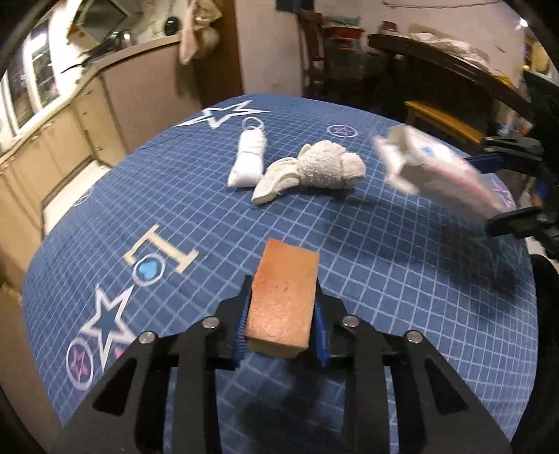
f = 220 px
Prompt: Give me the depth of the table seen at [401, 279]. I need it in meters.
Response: Maybe 0.122 meters.

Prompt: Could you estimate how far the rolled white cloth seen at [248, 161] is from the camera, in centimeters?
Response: The camera is 17.5 centimeters from the rolled white cloth seen at [248, 161].

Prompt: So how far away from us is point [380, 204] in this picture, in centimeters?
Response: 16.7 centimeters or so.

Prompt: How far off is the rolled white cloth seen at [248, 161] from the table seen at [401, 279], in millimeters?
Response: Straight line: 150 millimeters.

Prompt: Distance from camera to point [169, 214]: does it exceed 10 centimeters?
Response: yes

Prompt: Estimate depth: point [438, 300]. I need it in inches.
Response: It's roughly 4.3 inches from the lens.

